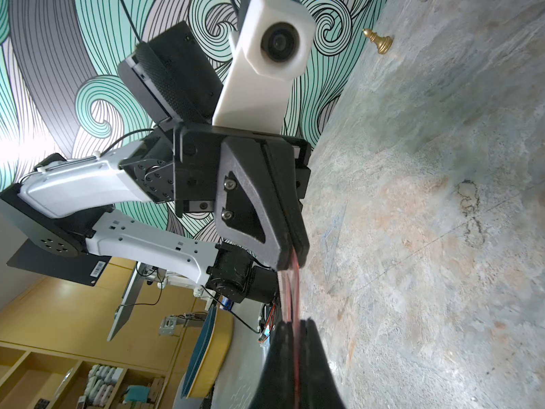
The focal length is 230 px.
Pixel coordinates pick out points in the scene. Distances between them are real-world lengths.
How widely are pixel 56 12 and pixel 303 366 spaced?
2.702 feet

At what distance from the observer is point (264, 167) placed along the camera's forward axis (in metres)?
0.138

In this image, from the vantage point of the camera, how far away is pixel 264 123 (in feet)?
0.550

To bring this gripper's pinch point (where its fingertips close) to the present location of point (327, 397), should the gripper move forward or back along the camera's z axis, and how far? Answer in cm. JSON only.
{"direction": "back", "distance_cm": 3.5}

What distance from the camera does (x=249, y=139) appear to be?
150 mm

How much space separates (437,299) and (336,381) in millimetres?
149

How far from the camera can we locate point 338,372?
0.820 feet

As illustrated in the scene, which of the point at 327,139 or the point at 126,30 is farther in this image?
the point at 126,30

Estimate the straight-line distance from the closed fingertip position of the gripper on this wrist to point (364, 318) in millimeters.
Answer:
179

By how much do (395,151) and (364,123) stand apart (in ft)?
0.382

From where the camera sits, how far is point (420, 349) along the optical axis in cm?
17.1

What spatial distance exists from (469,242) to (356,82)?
1.271 ft

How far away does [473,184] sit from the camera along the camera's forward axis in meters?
0.168

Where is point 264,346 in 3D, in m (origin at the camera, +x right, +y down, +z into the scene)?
(-0.014, 0.264, 0.464)

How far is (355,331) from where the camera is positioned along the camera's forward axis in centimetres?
24.5

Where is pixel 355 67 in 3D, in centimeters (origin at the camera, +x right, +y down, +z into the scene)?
(18.0, -27.4, 47.5)

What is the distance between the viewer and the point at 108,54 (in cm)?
58.6

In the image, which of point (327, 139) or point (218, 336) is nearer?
point (327, 139)

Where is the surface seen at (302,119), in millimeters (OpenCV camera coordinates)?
(90, -229, 655)

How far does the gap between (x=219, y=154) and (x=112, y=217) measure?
1.146ft

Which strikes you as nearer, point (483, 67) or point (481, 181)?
point (481, 181)

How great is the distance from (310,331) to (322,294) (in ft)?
0.872

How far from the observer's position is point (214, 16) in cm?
55.5

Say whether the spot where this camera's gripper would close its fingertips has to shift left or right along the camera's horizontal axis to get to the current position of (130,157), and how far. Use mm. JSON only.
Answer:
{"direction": "left", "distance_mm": 162}

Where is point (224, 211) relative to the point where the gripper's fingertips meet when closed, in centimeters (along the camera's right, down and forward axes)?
(-3.9, -4.5, 5.7)

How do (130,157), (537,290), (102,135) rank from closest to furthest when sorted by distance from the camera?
1. (537,290)
2. (130,157)
3. (102,135)

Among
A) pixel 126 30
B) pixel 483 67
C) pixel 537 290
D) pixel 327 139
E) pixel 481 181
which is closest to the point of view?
pixel 537 290
